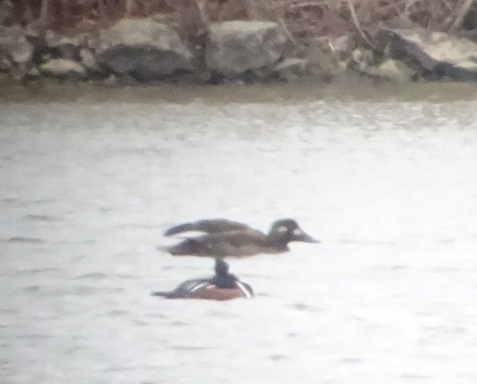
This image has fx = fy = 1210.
Which lies at a shorter distance from the camera: the gray rock at (x=142, y=50) or the spot at (x=40, y=302)? Answer: The spot at (x=40, y=302).
Depth check: which is nearer the camera, the spot at (x=246, y=96) or the spot at (x=462, y=274)? Answer: The spot at (x=462, y=274).
How far off is the waterfowl swimming at (x=242, y=241) from whoever took this picture, in metres? Answer: Around 4.11 meters.
need distance the duck with white stripe at (x=211, y=286) to the gray rock at (x=142, y=50)
(Unit: metres) Answer: Around 1.30 meters.
If you measured straight from the spot at (x=462, y=274) to the waterfowl swimming at (x=242, y=241) with a ruler, what would you get, in metres? Answer: Around 0.74 meters.
